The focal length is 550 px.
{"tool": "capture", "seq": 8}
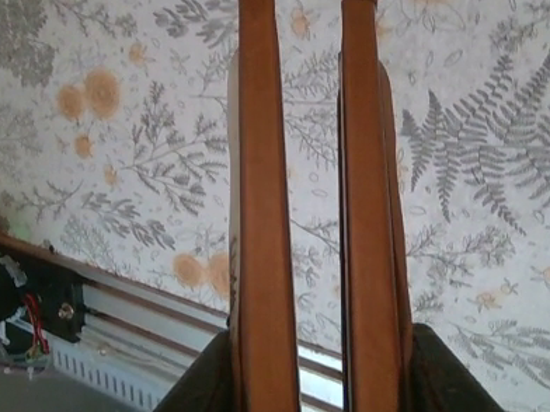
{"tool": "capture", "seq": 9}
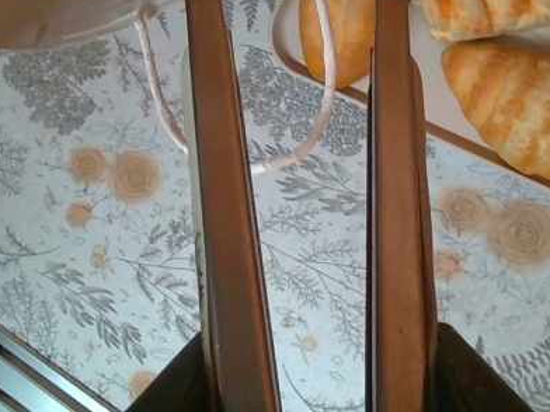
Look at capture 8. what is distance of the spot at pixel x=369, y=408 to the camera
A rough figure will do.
7 cm
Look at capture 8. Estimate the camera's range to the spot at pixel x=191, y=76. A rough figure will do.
39 cm
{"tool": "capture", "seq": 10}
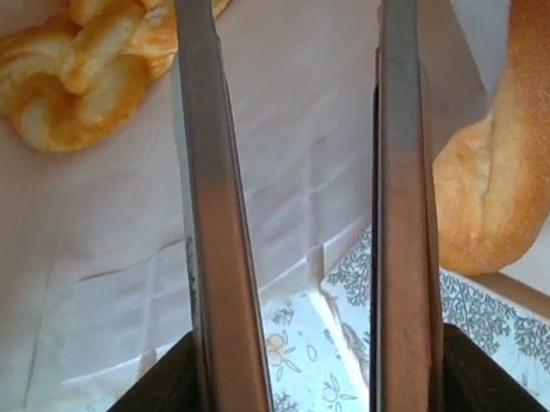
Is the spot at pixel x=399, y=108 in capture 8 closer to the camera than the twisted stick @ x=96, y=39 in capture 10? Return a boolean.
False
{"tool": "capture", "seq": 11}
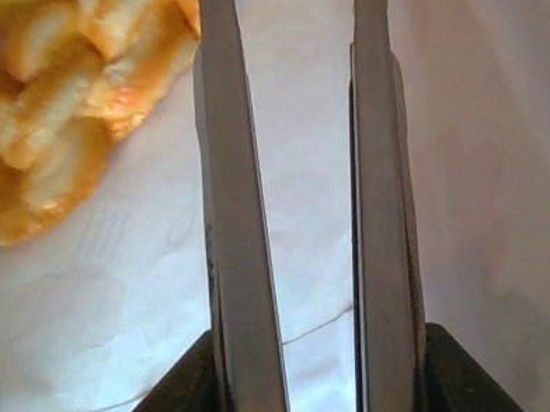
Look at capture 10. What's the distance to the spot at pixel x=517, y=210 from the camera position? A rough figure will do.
22 cm
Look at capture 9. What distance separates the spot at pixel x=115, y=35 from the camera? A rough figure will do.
42 cm
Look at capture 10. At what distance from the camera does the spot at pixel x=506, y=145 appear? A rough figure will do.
21 cm
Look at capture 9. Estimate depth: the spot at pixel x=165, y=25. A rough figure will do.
41 cm
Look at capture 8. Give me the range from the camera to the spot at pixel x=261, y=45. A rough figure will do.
9 cm
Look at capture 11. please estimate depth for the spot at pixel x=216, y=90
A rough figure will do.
10 cm
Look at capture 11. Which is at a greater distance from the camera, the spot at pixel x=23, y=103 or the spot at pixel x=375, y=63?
The spot at pixel x=23, y=103
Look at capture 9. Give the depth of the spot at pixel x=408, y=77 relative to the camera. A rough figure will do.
9 cm
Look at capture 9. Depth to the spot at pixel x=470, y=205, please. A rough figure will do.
35 cm
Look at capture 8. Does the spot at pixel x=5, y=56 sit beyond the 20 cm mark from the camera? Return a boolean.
True
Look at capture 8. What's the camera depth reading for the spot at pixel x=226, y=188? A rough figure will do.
40 cm
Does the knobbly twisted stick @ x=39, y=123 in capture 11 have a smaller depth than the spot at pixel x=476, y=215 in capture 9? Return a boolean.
True
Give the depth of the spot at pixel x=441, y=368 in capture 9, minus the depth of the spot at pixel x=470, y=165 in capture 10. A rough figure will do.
-15 cm
